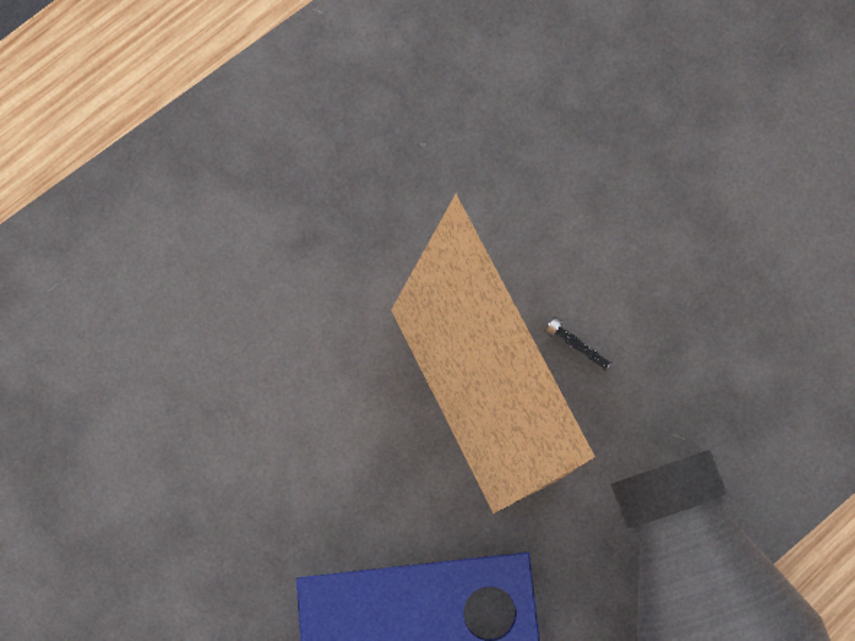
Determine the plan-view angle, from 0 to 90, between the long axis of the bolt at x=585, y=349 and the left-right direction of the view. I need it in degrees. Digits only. 37
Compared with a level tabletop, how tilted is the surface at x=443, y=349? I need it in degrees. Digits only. 75
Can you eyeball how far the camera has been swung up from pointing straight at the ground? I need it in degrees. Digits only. 12
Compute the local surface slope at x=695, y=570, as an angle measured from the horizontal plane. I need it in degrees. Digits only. 26
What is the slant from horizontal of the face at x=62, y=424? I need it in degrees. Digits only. 0
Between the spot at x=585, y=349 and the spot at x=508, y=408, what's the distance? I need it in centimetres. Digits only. 5.9
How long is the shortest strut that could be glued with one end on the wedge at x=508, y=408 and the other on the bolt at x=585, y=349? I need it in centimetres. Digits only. 1.7
